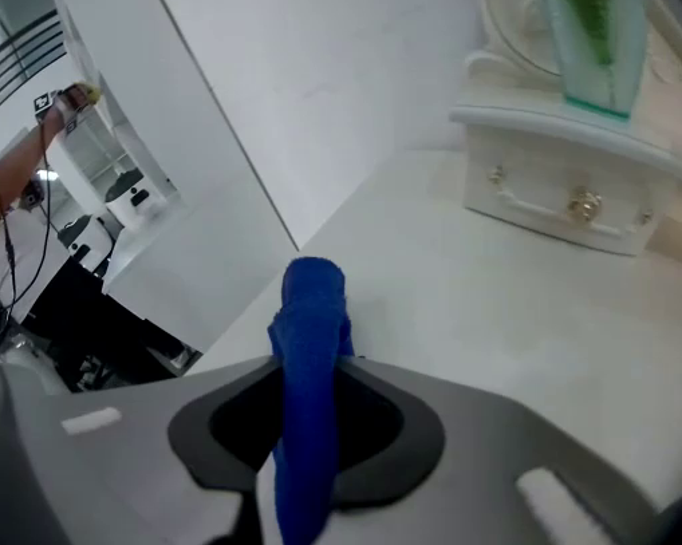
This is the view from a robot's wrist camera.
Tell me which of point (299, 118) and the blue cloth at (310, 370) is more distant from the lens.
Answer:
point (299, 118)
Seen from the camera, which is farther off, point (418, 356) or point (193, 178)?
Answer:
point (193, 178)
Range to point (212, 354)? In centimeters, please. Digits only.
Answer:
14.5
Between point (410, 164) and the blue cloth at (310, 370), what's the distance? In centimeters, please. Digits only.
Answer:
28.3
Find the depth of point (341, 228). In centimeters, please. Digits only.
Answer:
20.7
